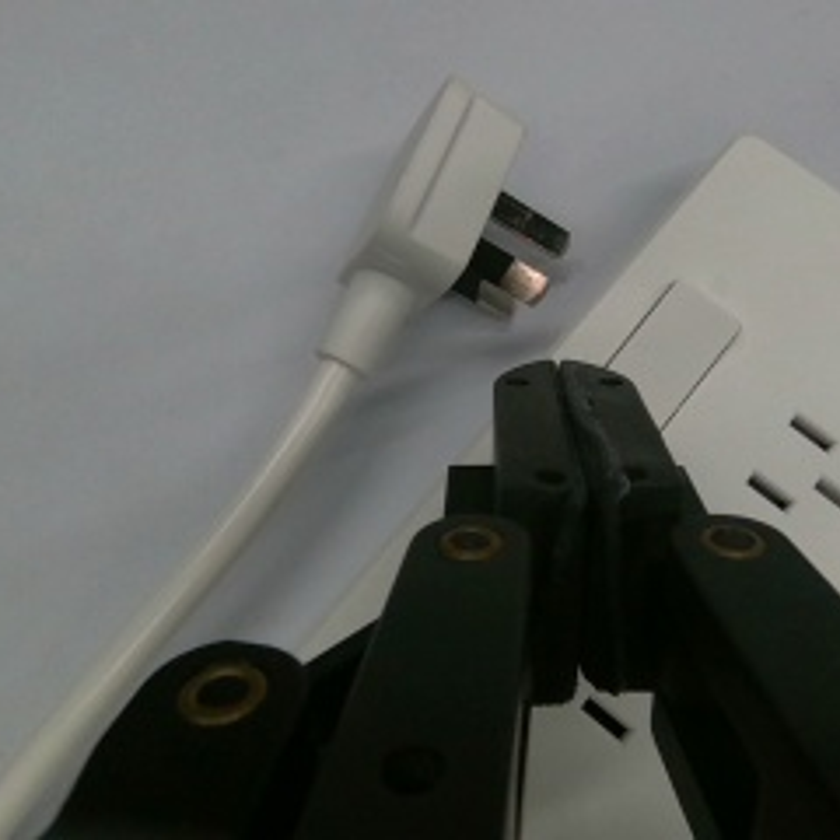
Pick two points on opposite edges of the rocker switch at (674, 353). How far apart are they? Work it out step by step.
Real span ≈ 1.4 cm
Opposite edges: (639, 325), (701, 375)
Apparent span = √((701 − 639)² + (375 − 325)²) = 80 px
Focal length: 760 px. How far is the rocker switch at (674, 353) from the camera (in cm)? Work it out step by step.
Depth = focal length × real span / apparent span = 760 × 1.4 / 80 = 13.3 cm
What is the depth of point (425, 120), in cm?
13.0
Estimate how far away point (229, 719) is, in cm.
5.7
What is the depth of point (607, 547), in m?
0.08
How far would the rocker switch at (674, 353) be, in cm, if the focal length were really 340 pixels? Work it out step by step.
Depth = focal length × real span / apparent span = 340 × 1.4 / 80 = 5.9 cm
